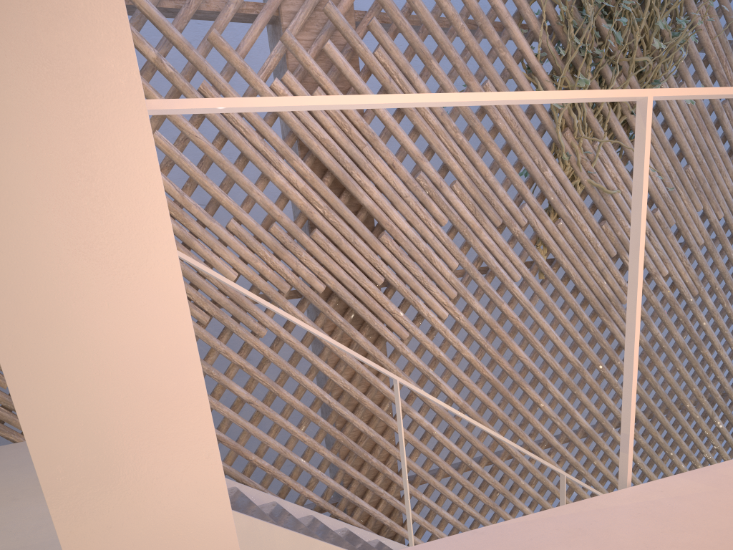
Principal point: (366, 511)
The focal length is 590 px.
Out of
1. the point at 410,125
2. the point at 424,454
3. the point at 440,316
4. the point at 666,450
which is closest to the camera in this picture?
the point at 440,316

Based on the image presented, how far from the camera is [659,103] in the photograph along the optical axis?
2.36 metres

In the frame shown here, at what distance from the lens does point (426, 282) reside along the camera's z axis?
2.10 metres

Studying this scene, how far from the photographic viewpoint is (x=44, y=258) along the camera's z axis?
0.44 metres

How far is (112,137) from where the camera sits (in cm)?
44

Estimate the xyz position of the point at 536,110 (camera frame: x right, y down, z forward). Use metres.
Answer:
(0.61, -1.44, 2.12)

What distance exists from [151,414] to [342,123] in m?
1.73

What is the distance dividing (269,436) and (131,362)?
60.1 inches

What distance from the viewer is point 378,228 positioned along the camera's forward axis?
2029 mm

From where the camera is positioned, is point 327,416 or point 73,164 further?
point 327,416

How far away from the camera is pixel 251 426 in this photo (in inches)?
77.2

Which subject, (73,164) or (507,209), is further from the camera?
(507,209)

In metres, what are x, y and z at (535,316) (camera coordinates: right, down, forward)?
(0.68, -0.79, 2.37)

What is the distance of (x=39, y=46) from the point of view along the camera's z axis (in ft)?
1.33

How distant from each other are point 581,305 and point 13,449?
223 centimetres

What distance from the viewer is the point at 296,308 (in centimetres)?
192

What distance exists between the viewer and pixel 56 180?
17.0 inches

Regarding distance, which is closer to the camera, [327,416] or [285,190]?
[285,190]

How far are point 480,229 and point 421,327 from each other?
1.61 metres

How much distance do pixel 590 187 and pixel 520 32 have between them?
591mm

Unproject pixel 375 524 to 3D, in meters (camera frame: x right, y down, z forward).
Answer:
(0.04, 0.05, 2.40)

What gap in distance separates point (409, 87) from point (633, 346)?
1.59 meters

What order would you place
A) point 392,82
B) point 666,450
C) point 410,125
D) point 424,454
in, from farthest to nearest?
point 410,125 > point 666,450 > point 424,454 > point 392,82
